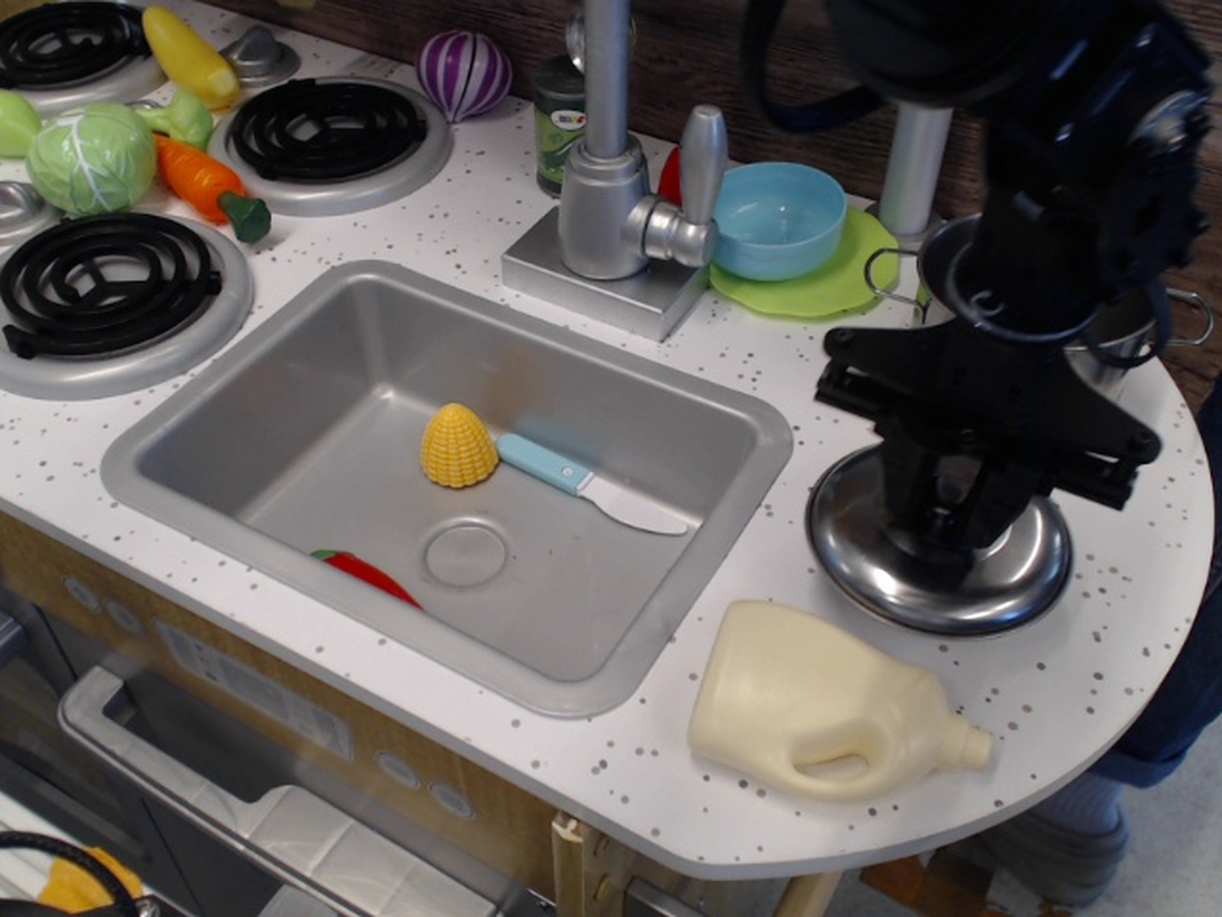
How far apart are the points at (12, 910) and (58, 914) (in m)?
0.011
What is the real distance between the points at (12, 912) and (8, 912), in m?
0.001
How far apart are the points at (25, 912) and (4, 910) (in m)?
0.005
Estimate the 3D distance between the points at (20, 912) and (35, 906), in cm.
0.3
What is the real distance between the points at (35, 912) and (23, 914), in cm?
0.2
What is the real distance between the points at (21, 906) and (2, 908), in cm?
0.4
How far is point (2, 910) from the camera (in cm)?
26.5
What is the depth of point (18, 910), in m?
0.265
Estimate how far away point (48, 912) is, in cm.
26.5
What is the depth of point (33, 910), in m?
0.265
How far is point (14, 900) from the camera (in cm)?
26.7
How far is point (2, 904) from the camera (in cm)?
26.6
